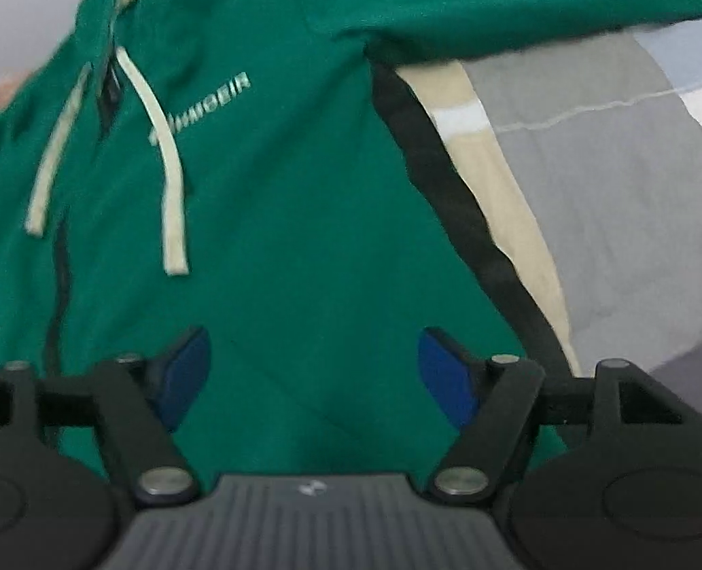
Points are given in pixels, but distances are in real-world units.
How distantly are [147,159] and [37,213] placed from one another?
0.11m

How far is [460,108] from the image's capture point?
12.36 inches

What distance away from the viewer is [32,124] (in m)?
0.46

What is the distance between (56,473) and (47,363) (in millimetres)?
269

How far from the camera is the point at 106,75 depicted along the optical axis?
1.525 feet

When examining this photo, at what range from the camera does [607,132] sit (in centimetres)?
27.5

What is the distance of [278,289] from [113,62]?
37.8 cm

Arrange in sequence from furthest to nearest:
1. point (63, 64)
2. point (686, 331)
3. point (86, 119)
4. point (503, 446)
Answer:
point (63, 64) → point (86, 119) → point (686, 331) → point (503, 446)

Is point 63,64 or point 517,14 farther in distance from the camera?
point 63,64

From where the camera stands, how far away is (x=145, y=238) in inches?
12.28

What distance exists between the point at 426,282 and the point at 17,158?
423 mm

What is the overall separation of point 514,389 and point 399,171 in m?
0.22

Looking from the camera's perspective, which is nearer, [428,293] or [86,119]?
[428,293]

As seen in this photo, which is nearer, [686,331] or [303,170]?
[686,331]

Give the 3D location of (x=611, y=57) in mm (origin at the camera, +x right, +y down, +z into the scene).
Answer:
(193, -157, 306)

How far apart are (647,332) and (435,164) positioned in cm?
15.1

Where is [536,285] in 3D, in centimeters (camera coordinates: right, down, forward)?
(9.0, 0.2, 23.7)

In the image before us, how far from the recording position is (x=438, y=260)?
0.837 feet

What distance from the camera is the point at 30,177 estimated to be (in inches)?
15.65

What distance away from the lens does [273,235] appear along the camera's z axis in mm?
287

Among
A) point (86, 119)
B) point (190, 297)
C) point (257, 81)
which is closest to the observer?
point (190, 297)

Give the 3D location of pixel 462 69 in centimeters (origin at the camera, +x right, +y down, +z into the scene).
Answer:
(8.2, -15.1, 33.4)

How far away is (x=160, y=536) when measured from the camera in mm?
50
